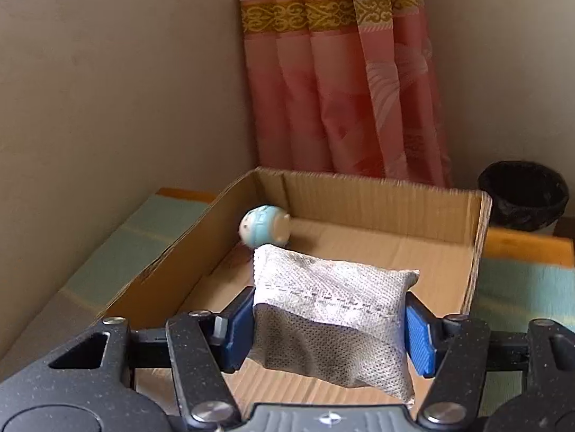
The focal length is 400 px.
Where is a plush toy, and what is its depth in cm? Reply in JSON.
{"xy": [265, 226], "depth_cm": 38.6}
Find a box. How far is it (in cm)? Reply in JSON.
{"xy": [158, 267], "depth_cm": 32.0}
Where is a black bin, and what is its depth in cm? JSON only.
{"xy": [523, 195], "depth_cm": 106.0}
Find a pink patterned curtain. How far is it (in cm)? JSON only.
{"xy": [343, 55], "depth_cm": 68.8}
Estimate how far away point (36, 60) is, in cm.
34.6
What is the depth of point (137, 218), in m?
0.507
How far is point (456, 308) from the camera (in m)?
0.318
